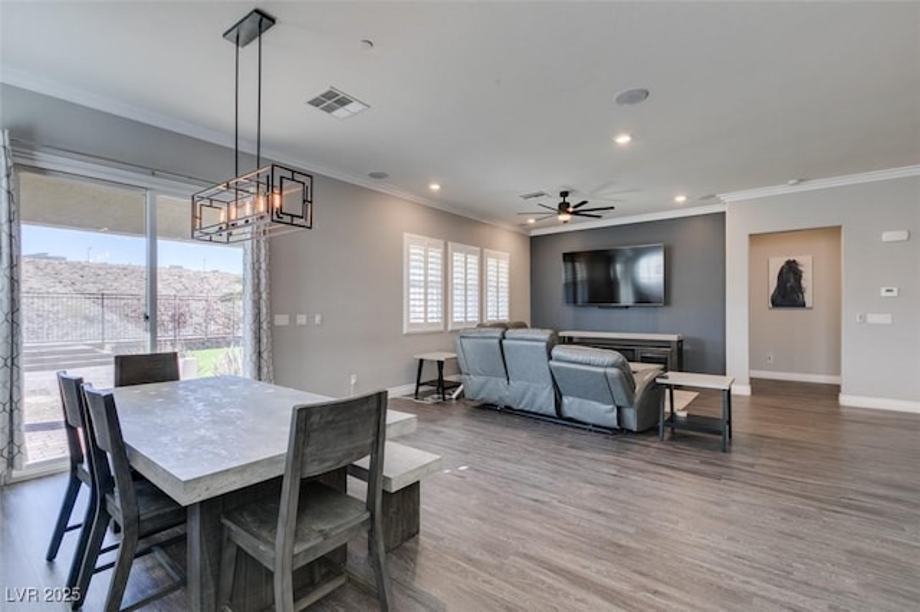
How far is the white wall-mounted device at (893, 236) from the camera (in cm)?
534.4
